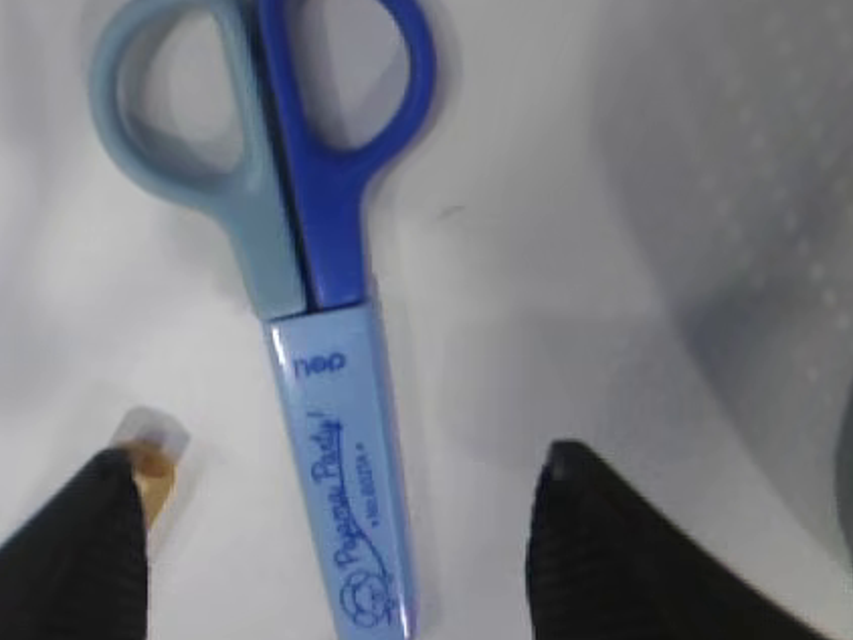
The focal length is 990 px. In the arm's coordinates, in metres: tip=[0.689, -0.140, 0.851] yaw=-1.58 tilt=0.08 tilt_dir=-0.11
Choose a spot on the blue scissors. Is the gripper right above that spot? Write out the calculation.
Blue scissors: pixel (288, 206)
Spot straight below the gripper: (328, 337)
Gap right in the image ≈ -0.006 m
Gap up in the image ≈ 0.021 m
Image right, in the arm's axes = (cos(yaw), sin(yaw)) = (cos(-1.58), sin(-1.58)) = (-0.009, -1.000)
Image up, in the arm's axes = (-sin(yaw), cos(yaw)) = (1.000, -0.009)
Move = gap right · image right + gap up · image up = -0.006 · (-0.009, -1.000) + 0.021 · (1.000, -0.009) = (0.021, 0.006) m
New position = tip + move = (0.689, -0.140) + (0.021, 0.006) = (0.710, -0.134) m
Length of the move = √(0.021² + 0.006²) = 0.022 m
Lined up (within 0.02 m)? 0.022 ≥ 0.02, so no
